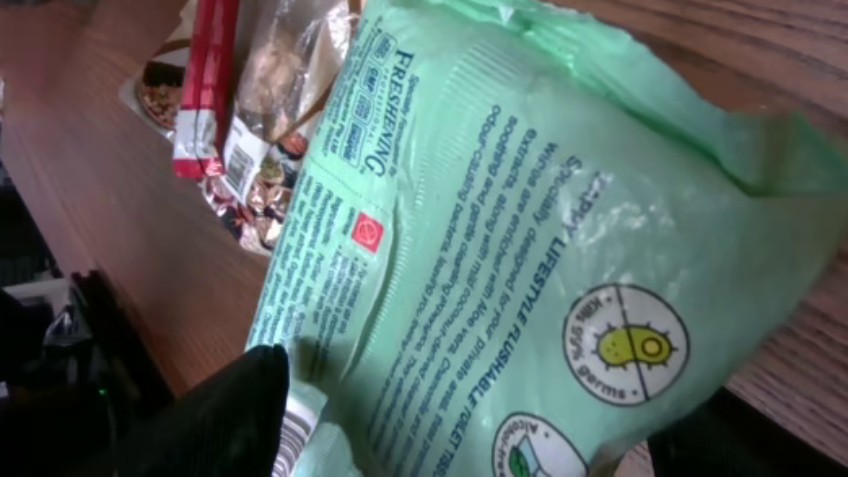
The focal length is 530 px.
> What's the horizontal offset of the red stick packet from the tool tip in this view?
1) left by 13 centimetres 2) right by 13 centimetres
1
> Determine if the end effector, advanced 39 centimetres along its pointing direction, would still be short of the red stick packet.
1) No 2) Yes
1
